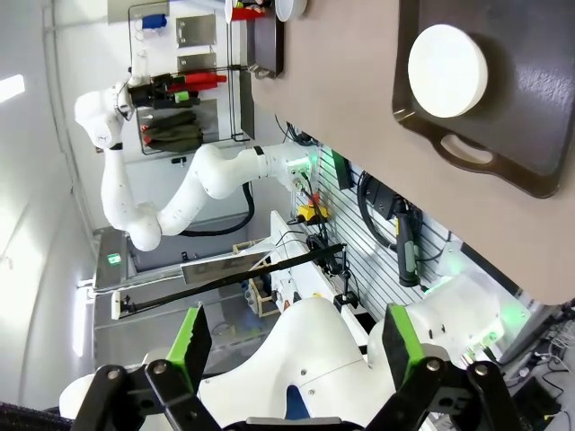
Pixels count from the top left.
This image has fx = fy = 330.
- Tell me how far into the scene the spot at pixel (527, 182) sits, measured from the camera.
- 28.9cm
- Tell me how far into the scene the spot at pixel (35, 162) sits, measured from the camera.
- 263.4cm
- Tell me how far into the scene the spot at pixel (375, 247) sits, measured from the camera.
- 91.2cm
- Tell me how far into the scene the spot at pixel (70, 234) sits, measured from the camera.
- 332.7cm
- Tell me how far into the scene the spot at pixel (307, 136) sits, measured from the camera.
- 110.0cm
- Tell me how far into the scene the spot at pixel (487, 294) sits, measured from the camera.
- 52.0cm
